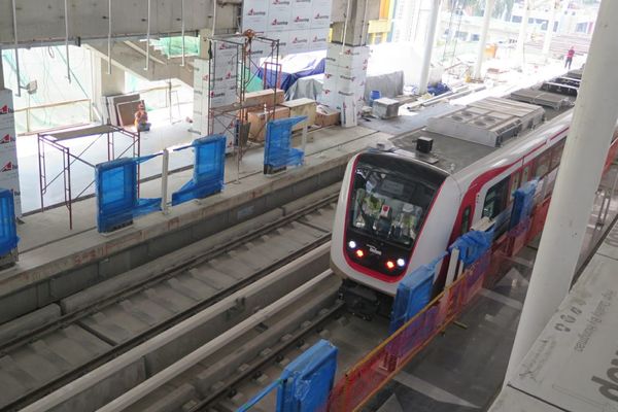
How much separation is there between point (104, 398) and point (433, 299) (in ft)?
17.2

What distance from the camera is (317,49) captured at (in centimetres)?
1986

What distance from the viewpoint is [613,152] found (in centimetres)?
1798

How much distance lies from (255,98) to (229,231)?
18.7 feet

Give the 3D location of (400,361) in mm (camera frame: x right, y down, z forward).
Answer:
(1301, 2212, 9508)

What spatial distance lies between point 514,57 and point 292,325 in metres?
29.6

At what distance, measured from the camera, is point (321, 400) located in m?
7.64

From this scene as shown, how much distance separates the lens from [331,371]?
25.0 ft

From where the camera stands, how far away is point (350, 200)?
10.7m

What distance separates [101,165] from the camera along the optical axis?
1130cm

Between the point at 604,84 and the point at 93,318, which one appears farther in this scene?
the point at 93,318

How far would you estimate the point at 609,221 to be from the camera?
16672mm

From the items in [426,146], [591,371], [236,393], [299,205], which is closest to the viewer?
[591,371]

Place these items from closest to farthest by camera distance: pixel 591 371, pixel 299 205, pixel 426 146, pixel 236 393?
pixel 591 371, pixel 236 393, pixel 426 146, pixel 299 205

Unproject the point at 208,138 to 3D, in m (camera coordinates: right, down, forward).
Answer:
(-2.04, -1.37, 13.56)

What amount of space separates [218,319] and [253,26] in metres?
9.05

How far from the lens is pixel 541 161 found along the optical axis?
1412 cm

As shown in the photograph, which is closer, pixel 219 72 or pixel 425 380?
pixel 425 380

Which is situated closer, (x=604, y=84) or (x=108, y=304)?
(x=604, y=84)

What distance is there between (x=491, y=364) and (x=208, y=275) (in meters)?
5.39

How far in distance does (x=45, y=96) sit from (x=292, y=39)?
7.28 metres

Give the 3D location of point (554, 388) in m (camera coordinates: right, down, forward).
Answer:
(2.01, 1.50, 5.46)

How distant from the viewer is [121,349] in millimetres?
10227
